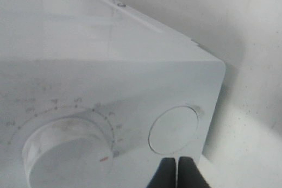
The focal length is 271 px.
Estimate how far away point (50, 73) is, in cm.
11.2
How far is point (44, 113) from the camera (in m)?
0.118
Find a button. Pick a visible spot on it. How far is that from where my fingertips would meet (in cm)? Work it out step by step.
Where the fingertips would meet: at (174, 177), depth ~ 12.0 cm
Button: at (173, 129), depth ~ 16.4 cm
Forward = object depth - fingertip depth = 16.4 - 12.0 = 4.4 cm
Right of the fingertips ~ -0.1 cm
Down from the fingertips ~ -1.8 cm
Total distance = sqrt(forward**2 + right**2 + down**2) = sqrt(4.4**2 + (-0.1)**2 + (-1.8)**2) = 4.8 cm
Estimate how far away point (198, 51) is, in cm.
16.8
